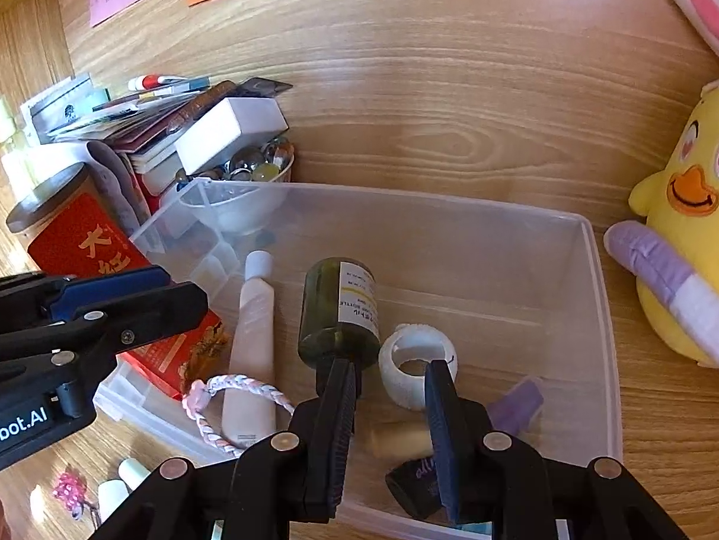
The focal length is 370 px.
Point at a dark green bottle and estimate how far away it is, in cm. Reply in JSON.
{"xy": [338, 318], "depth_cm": 17.2}
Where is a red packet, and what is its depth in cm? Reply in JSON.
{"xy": [81, 243], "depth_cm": 15.1}
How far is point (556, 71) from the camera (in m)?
0.209
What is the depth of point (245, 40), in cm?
25.4
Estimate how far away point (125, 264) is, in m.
0.173
